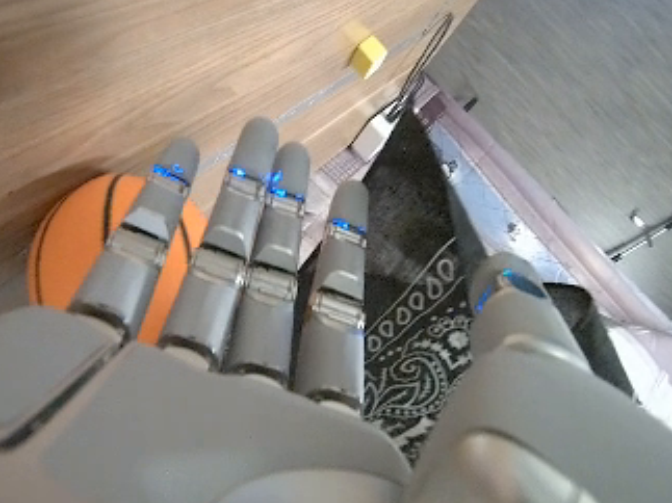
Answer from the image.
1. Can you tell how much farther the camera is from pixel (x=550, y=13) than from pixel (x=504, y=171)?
About 28.4 inches.
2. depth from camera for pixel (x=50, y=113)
About 8.0 inches.
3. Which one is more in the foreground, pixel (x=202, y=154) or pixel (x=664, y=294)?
Pixel (x=202, y=154).
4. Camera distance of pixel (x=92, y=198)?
About 9.4 inches.
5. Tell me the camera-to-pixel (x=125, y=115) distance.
About 10.0 inches.
